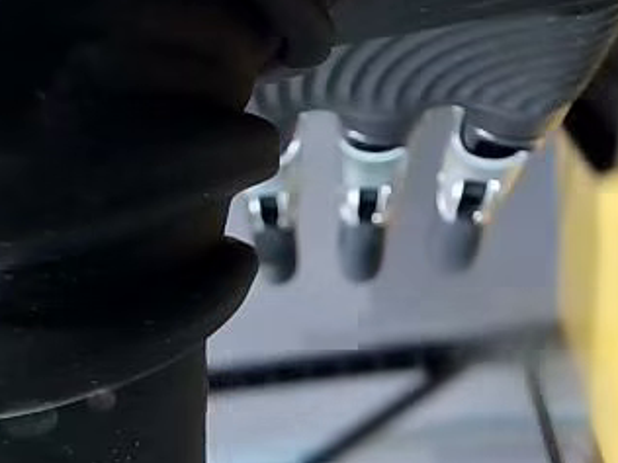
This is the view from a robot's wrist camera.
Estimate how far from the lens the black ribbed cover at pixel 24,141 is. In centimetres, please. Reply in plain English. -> Roughly 5.7 centimetres.
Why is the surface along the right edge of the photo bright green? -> It isn't green; the surface along the right edge is yellow.
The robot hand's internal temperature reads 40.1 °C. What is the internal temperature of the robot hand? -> The robot hand's internal temperature is 40.1 °C.
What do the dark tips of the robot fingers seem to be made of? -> Rubber or soft plastic
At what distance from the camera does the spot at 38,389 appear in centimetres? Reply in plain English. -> About 6.5 centimetres from the camera.
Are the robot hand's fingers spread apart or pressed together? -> The fingers are spread apart, with gaps between them.
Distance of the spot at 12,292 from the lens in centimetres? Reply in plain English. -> Somewhere near 6.4 centimetres.
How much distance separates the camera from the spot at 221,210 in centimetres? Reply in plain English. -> Looks like 8.0 centimetres.
